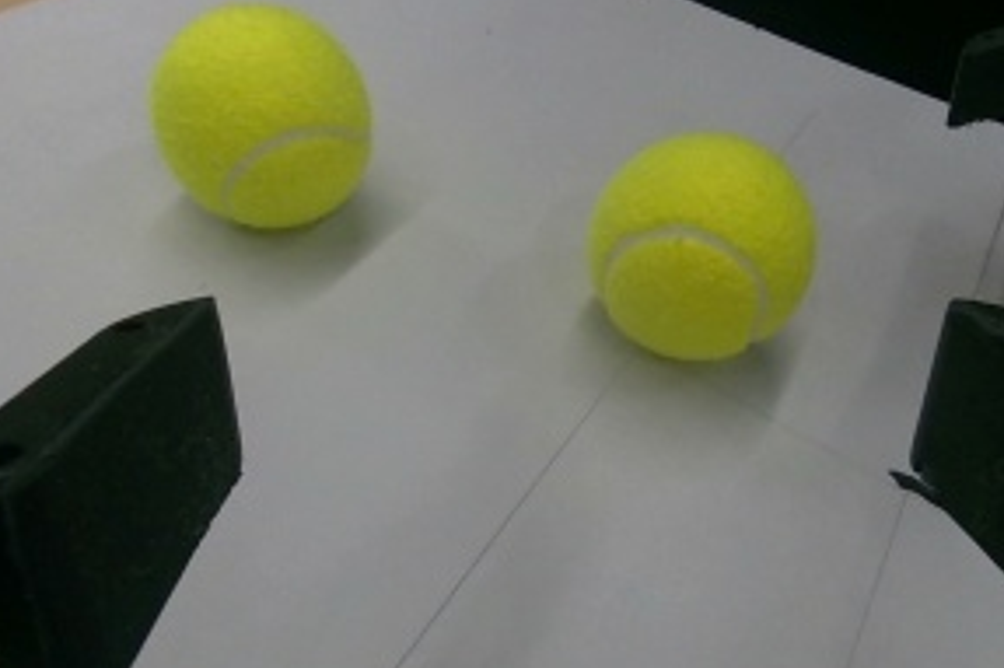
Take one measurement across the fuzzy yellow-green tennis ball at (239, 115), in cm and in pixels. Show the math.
Physical size ≈ 6.2 cm
Opposite edges: (152, 115), (369, 115)
Apparent size = 369 - 152 = 217 px
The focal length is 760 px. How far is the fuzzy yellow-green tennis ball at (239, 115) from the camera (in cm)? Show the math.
Depth = focal length × physical size / apparent size = 760 × 6.2 / 217 = 21.7 cm
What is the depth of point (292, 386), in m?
0.219
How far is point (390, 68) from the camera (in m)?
0.331
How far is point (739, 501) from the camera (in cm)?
21.7
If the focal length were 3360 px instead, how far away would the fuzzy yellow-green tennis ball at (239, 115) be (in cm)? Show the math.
Depth = focal length × physical size / apparent size = 3360 × 6.2 / 217 = 96.0 cm
